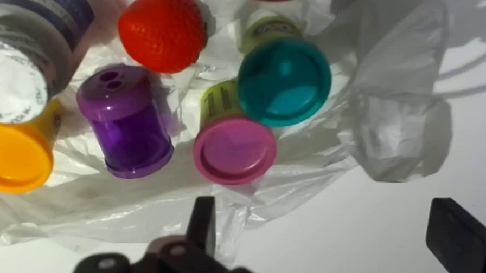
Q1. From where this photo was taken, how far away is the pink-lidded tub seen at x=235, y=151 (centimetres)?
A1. Roughly 23.2 cm.

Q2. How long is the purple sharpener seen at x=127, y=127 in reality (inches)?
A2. Estimated 2.8 in.

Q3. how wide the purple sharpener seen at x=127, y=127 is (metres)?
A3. My estimate is 0.040 m.

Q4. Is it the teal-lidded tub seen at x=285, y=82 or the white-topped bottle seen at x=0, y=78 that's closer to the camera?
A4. The white-topped bottle is nearer the lens.

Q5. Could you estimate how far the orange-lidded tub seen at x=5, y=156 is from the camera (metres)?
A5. Close to 0.230 m.

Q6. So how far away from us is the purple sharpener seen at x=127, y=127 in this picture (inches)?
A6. 9.4 in.

